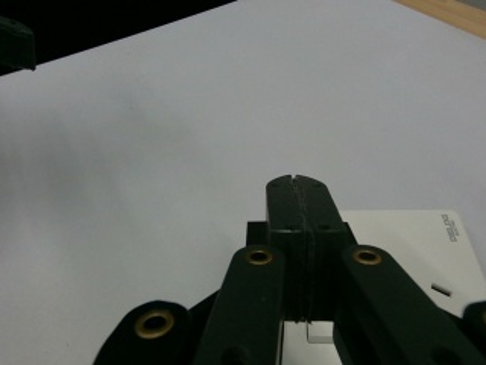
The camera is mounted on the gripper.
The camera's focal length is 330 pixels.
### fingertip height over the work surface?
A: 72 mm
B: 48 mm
A

